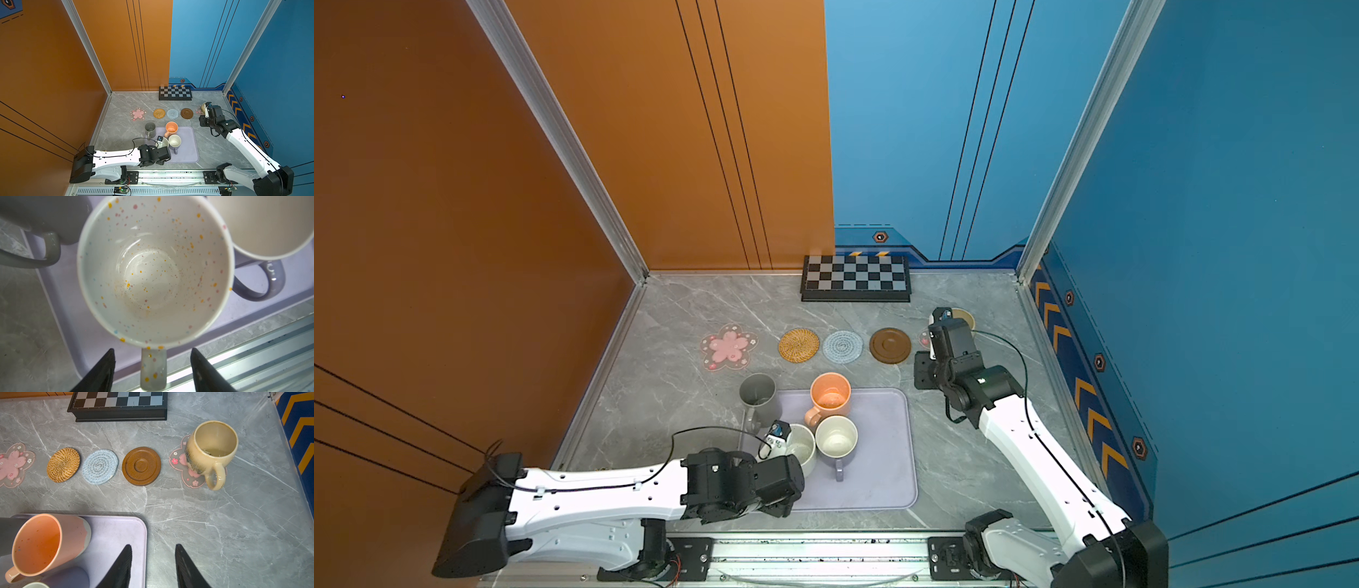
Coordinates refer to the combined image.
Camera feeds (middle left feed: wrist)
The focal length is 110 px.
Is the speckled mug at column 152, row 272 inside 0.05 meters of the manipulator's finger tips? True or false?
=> false
